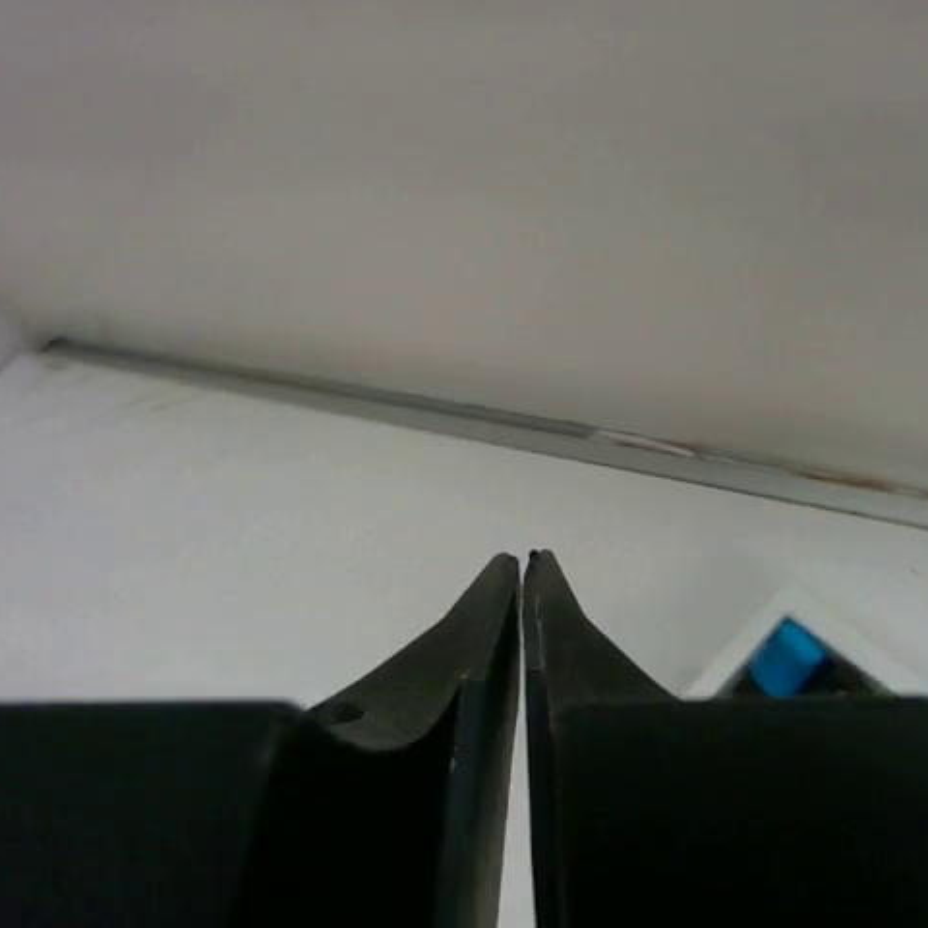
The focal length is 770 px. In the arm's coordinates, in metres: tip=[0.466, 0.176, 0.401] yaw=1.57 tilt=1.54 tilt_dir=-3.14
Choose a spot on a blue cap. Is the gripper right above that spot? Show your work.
Blue cap: at (789, 656)
Where the gripper would land: (620, 892)
Error right in the picture ≈ 0.094 m
Error up in the picture ≈ 0.080 m
Picture right, in the arm's axes = (cos(yaw), sin(yaw)) = (cos(1.57), sin(1.57)) = (0.001, 1.000)
Picture up, in the arm's axes = (-sin(yaw), cos(yaw)) = (-1.000, 0.001)
Move = error right · picture right + error up · picture up = 0.094 · (0.001, 1.000) + 0.080 · (-1.000, 0.001) = (-0.080, 0.094) m
New position = tip + move = (0.466, 0.176) + (-0.080, 0.094) = (0.386, 0.270) m
Distance to move = √((-0.080)² + 0.094²) = 0.123 m
Lined up (within 0.02 m)? 0.123 ≥ 0.02, so no
